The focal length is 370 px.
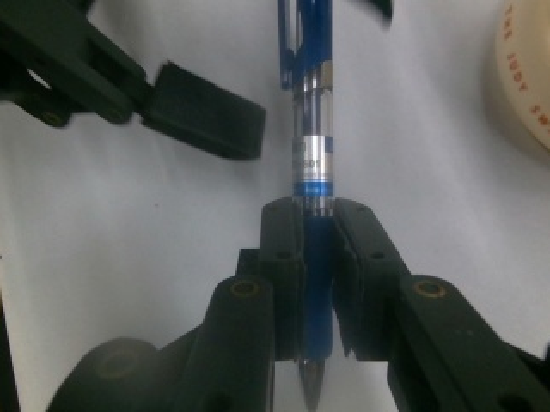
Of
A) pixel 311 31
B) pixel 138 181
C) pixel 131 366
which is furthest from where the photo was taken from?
pixel 138 181

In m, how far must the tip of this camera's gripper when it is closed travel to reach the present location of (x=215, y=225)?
0.056

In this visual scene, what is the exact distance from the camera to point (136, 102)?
11.3 cm

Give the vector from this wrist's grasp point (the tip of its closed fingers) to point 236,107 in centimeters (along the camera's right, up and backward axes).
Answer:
(-2.4, 4.1, -1.8)

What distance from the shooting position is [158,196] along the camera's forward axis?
161 mm

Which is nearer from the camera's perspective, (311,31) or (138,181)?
(311,31)

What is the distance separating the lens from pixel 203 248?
0.512ft

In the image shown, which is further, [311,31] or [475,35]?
[475,35]

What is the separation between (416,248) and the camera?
0.474 ft

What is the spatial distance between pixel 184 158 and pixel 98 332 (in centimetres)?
8.2

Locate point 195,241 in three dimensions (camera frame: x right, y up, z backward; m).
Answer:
(-0.033, -0.015, -0.157)

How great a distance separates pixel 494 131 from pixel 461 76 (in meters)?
0.026

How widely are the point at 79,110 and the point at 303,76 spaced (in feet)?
0.249

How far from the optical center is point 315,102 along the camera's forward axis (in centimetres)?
8.5

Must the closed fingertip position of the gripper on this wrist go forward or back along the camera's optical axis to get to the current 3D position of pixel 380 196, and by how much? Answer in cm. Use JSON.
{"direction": "forward", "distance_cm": 3.6}

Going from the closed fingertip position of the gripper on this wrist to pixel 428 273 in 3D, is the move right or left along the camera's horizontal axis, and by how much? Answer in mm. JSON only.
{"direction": "right", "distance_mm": 49}

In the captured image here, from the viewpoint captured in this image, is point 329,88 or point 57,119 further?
point 57,119

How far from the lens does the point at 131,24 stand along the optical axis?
172 millimetres

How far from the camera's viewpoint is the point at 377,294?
0.233 ft

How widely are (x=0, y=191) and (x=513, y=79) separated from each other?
217 millimetres

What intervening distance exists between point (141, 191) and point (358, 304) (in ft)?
0.390

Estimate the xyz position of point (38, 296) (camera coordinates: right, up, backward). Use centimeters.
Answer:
(-10.3, -3.9, -16.3)

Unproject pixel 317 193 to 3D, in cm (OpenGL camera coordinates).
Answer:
(1.0, 0.3, -8.7)

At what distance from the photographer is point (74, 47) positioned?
0.098 meters

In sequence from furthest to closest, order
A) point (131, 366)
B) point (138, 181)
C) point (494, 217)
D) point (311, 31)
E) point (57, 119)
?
1. point (138, 181)
2. point (494, 217)
3. point (57, 119)
4. point (311, 31)
5. point (131, 366)

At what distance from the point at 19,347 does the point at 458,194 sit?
0.194m

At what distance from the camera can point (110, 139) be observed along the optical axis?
0.167 meters
